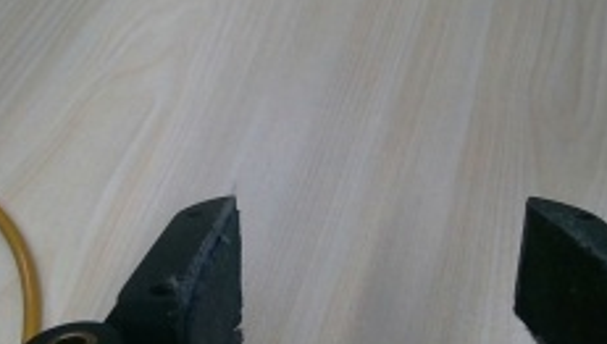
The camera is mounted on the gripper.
Report the depth value at the spot at pixel (130, 242).
20.4cm
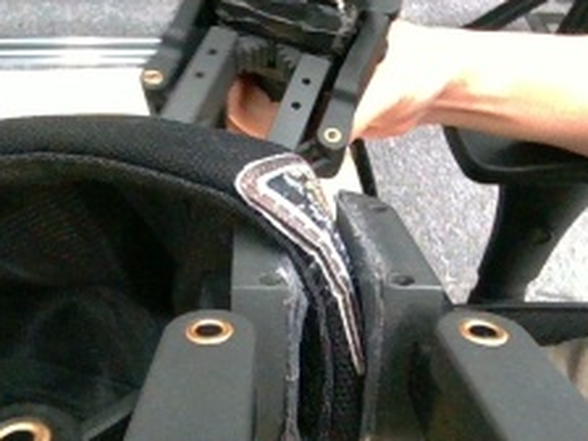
Report the depth value at the spot at pixel (19, 103).
38.9cm
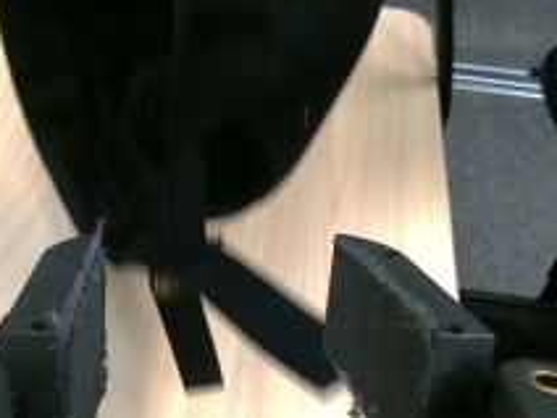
Report the depth value at the spot at pixel (474, 374).
7.7cm
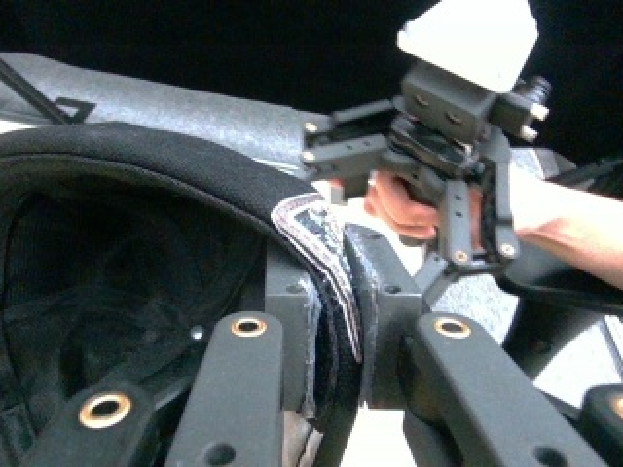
Report the depth value at the spot at pixel (534, 248).
43.5cm
